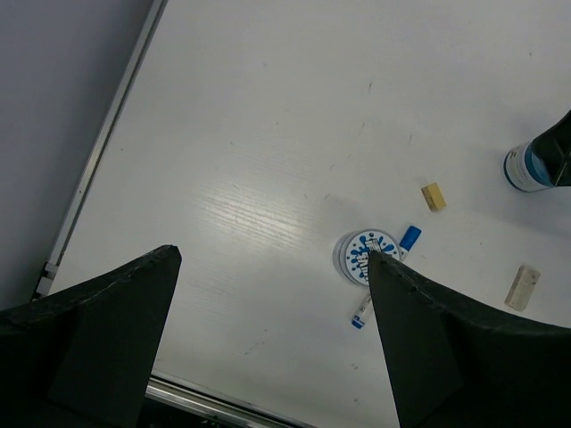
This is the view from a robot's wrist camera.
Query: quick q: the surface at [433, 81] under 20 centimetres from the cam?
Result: No.
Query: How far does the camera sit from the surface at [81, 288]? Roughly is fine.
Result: 10 centimetres.
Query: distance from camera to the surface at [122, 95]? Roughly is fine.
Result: 47 centimetres.
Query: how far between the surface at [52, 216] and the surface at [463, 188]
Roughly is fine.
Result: 54 centimetres.
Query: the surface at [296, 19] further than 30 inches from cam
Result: No.
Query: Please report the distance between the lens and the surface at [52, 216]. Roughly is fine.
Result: 45 centimetres.
